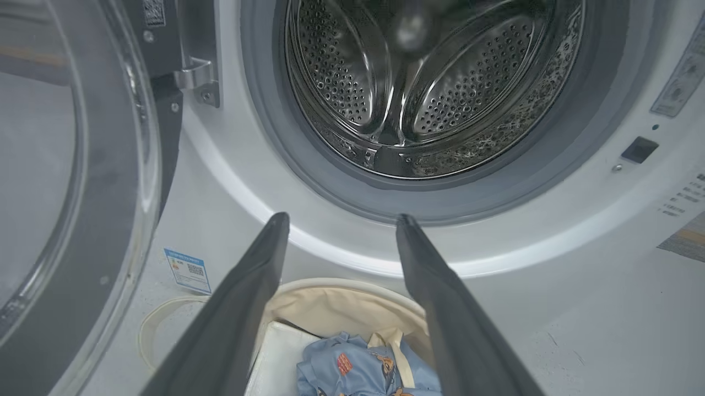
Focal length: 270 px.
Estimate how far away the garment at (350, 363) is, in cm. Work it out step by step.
Physical size ≈ 15.9 cm
Endpoints: (298, 363), (426, 363)
Size in pixels = 426 - 298 = 128 px
Distance = focal length · physical size / size in pixels = 270 · 15.9 / 128 = 33.5 cm
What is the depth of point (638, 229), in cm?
26.8
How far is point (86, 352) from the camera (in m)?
0.134
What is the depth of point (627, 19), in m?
0.179
